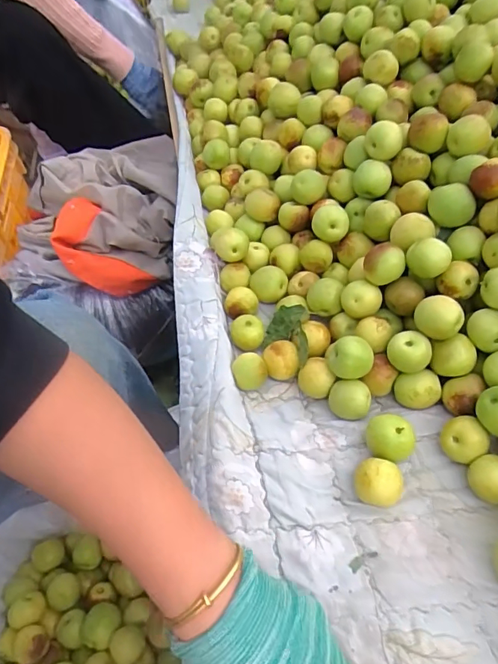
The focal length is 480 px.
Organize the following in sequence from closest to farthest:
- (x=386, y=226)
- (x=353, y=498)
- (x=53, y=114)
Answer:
1. (x=353, y=498)
2. (x=386, y=226)
3. (x=53, y=114)

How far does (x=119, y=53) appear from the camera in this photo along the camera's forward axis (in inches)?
33.39

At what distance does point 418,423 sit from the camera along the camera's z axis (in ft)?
1.319

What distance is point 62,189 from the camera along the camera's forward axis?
71.1 cm

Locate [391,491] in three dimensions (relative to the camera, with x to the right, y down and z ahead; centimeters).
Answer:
(10.5, 11.7, 35.1)

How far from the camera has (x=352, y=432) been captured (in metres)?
0.402

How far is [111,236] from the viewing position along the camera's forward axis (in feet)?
2.215

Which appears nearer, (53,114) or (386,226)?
(386,226)

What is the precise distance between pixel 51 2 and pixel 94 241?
464 mm

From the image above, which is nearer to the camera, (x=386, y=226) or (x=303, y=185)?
(x=386, y=226)

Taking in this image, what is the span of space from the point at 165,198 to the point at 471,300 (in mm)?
443

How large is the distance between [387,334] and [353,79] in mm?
324

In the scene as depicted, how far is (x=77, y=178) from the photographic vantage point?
71.9 cm

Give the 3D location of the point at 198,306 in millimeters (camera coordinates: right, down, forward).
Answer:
(-50, -25, 474)

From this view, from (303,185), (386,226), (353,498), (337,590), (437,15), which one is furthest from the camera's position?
(437,15)

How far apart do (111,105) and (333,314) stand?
62.9 cm

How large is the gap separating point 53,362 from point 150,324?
442 mm

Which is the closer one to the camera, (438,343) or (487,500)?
(487,500)

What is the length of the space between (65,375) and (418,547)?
0.274 meters

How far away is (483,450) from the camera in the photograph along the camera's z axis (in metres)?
0.367

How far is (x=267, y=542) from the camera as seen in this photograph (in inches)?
13.89

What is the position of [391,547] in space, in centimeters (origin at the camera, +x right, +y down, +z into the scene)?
(10.5, 15.7, 34.9)

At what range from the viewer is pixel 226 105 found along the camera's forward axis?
644 mm
